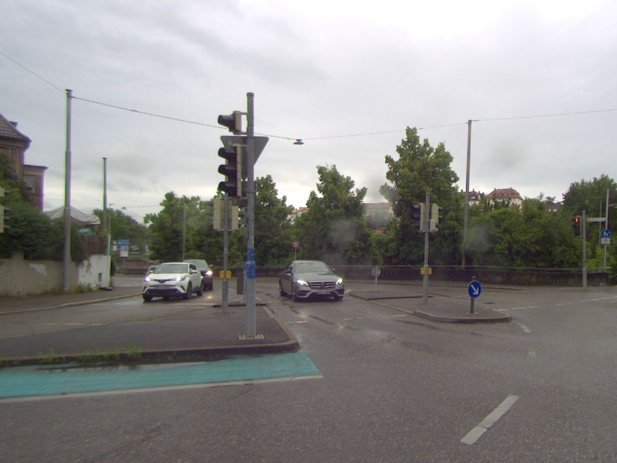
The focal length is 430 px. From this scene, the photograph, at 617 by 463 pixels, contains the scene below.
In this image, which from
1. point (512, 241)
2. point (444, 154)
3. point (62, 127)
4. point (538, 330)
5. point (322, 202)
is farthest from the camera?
point (322, 202)

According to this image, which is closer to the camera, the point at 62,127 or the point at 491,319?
the point at 491,319

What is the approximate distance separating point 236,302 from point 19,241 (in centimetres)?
1041

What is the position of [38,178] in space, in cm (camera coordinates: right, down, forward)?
(-1944, -367, 3321)

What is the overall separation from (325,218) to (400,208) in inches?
372

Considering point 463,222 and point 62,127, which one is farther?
point 463,222

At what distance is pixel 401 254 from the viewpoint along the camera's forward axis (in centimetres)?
3062

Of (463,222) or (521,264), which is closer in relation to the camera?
(521,264)

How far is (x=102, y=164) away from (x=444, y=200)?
83.9ft

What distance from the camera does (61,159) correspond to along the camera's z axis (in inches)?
808

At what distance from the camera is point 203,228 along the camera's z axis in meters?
50.1

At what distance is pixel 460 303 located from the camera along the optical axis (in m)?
11.8

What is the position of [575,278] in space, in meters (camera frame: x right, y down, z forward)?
(13.70, 2.32, 20.92)

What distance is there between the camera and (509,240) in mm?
23081

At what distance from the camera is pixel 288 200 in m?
43.1

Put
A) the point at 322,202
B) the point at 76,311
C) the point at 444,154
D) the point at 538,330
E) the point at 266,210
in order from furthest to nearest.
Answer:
the point at 266,210
the point at 322,202
the point at 444,154
the point at 76,311
the point at 538,330

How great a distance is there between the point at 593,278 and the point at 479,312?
1541 cm

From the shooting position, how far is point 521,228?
72.6 feet

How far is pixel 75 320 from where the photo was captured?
403 inches

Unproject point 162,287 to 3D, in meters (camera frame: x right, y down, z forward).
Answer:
(-5.75, 2.13, 17.63)

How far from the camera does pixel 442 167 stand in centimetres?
2831

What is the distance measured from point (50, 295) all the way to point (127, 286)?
7259mm

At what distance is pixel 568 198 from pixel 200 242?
195 feet
